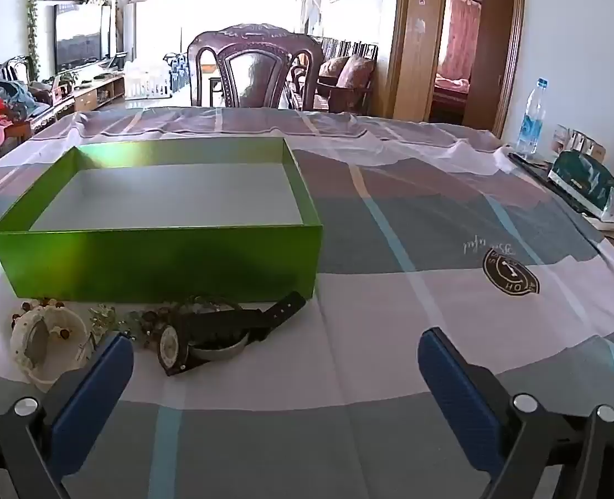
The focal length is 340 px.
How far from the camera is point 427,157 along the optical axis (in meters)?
0.624

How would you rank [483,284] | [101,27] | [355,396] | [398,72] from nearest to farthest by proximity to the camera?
[355,396] → [483,284] → [398,72] → [101,27]

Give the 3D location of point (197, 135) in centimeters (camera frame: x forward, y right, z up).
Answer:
(60.9, -21.0, 22.0)

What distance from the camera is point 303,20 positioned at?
475.6cm

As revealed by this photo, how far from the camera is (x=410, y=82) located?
2093 millimetres

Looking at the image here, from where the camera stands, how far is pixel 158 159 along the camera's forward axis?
383 millimetres

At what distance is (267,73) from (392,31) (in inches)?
58.39

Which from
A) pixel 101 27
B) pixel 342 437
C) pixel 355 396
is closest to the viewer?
pixel 342 437

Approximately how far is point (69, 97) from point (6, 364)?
3.891 metres

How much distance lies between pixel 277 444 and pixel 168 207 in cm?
29.4

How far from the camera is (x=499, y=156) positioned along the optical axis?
67.7 centimetres

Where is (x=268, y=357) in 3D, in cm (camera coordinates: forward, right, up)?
(23.6, -2.7, -7.8)

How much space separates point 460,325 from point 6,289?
1.399 ft

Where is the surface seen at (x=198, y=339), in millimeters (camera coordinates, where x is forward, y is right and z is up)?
(207, -69, -58)

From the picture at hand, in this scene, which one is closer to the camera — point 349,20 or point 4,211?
point 4,211

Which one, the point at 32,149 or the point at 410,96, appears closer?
the point at 32,149

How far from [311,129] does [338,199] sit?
312 millimetres

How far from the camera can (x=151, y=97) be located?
162.96 inches

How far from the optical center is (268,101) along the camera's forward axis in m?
1.062

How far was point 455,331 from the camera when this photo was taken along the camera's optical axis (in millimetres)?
272

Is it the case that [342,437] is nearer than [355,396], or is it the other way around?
[342,437]

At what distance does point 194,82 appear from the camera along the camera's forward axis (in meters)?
1.002

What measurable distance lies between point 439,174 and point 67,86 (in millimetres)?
4037
